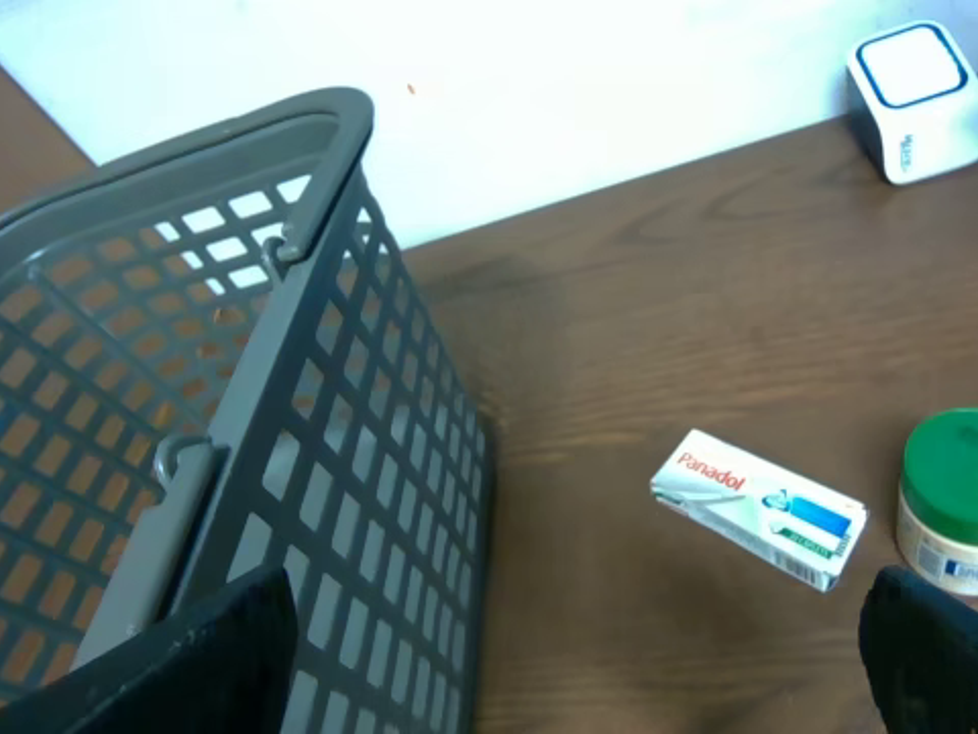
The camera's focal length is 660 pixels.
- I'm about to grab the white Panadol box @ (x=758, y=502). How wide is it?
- 5.2 centimeters
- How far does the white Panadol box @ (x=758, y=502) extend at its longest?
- 12.0 centimeters
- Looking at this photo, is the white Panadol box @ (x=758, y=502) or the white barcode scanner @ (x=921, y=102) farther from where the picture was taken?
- The white barcode scanner
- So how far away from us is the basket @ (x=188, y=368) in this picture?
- 47.3 centimeters
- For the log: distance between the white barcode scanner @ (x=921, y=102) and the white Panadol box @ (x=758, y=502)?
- 37.7 centimeters
